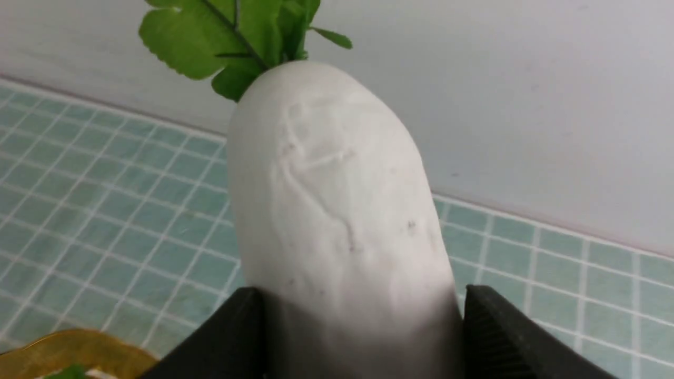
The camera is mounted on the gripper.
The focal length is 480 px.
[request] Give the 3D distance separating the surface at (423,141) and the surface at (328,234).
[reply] 39.9cm
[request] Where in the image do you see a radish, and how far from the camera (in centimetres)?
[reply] (327,179), 9.6cm
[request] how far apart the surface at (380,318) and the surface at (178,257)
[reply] 46.5cm
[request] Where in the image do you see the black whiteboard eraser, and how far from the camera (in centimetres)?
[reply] No black whiteboard eraser in view, so I can't say.
